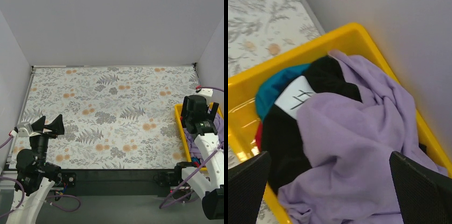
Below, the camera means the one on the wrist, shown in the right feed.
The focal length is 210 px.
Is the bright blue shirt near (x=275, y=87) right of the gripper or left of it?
Left
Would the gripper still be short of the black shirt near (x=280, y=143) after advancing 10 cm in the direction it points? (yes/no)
No
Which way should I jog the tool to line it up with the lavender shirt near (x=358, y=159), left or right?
Right
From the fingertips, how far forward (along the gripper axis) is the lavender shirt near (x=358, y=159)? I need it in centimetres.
About 3.0 cm
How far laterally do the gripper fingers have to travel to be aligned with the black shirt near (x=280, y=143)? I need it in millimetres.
Left 59 mm
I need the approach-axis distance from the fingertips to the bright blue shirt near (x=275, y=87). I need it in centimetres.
About 13.0 cm
